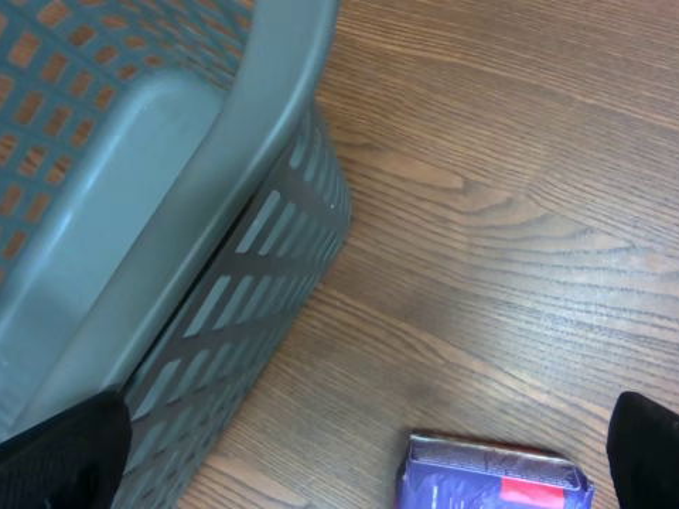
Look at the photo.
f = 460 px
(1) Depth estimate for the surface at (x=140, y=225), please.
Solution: Approx. 40.5 centimeters
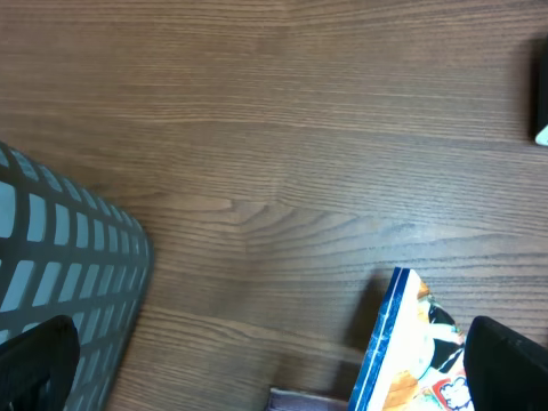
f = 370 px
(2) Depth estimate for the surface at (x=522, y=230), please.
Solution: Approx. 35.8 centimeters
